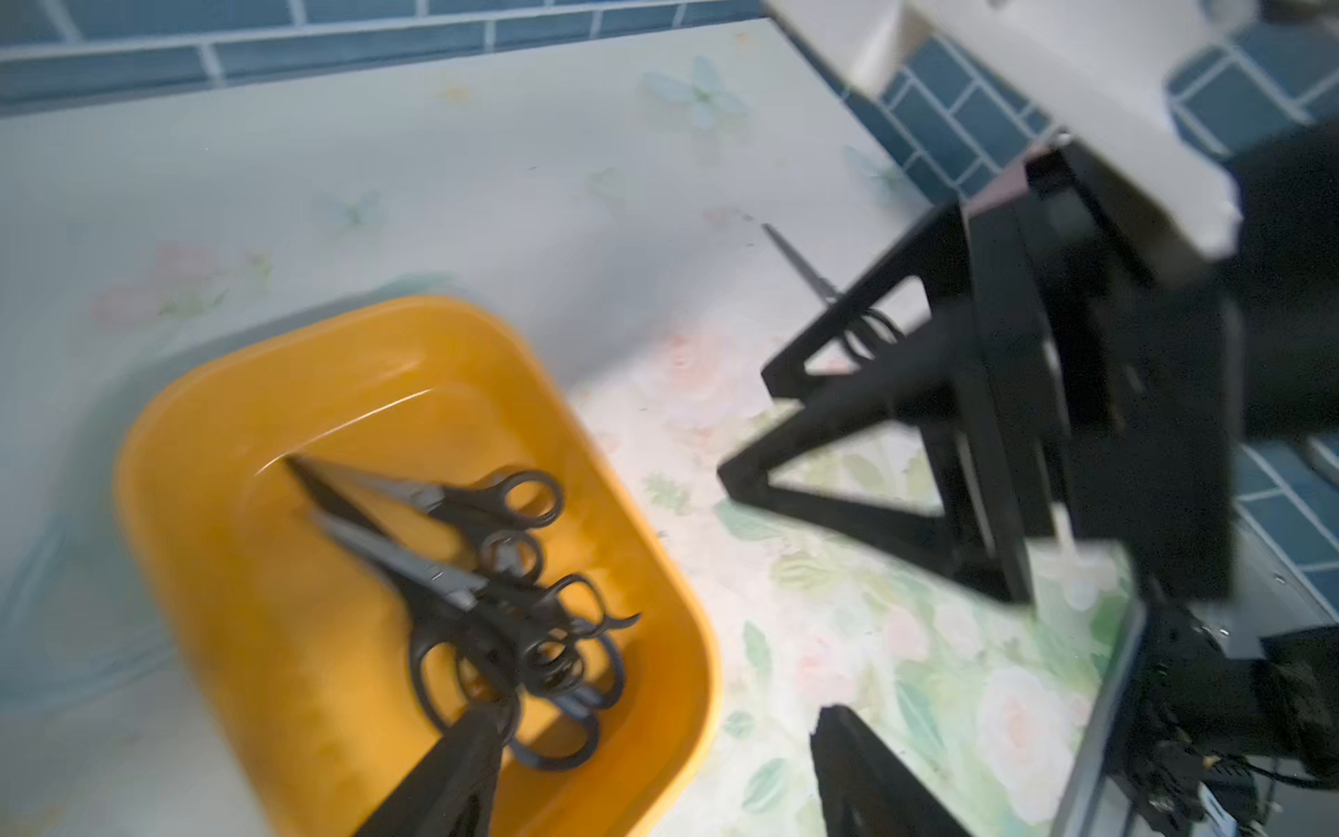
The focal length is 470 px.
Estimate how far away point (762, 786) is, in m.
0.261
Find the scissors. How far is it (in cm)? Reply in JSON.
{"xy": [495, 527], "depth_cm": 24.6}
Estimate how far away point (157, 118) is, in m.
0.286
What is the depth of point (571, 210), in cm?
36.5
